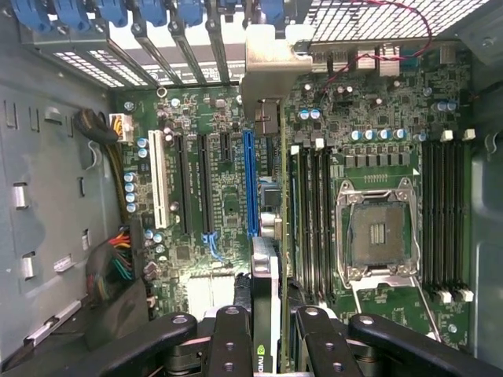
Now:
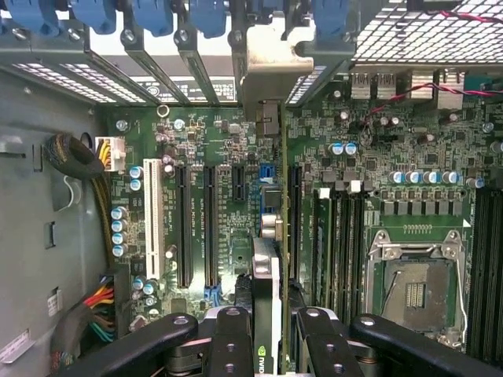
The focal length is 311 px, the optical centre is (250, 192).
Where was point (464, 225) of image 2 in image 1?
[414, 173]
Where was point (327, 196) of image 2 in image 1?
[297, 152]
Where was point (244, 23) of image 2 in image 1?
[217, 14]
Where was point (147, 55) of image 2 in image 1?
[150, 41]
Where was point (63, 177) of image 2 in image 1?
[88, 142]
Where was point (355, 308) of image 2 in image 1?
[328, 246]
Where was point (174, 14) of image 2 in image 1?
[167, 11]
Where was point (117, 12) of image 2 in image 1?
[128, 11]
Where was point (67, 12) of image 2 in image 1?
[93, 14]
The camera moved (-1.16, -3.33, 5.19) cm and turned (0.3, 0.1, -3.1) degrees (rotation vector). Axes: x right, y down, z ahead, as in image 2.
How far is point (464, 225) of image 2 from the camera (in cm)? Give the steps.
Match in image 1: (414, 173)
Lens distortion: small
With the camera's turn undone = (414, 173) rotated by (-0.3, -0.1, 3.1) degrees = (414, 184)
Parallax in x = 414 − 464 = -50 px
Pixels from centre = 414 − 250 = 164 px
Depth = (focal length × move right − pixels from centre × move ahead) ÷ parallax = (311 × (-1.16) − 164 × 5.19) ÷ (-50) = (-360.76 − 851.16) ÷ (-50) = -1211.92 ÷ (-50) = 24.2 cm
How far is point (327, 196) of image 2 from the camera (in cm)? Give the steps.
Match in image 1: (297, 152)
Lens distortion: small
With the camera's turn undone = (297, 152) rotated by (-0.3, -0.1, 3.1) degrees = (298, 156)
Parallax in y = 156 − 196 = -40 px
Pixels from centre = 156 − 192 = -36 px
Depth = (focal length × move down − pixels from centre × move ahead) ÷ parallax = (311 × (-3.33) − (-36) × 5.19) ÷ (-40) = (-1035.63 − (-186.84)) ÷ (-40) = -848.79 ÷ (-40) = 21.2 cm
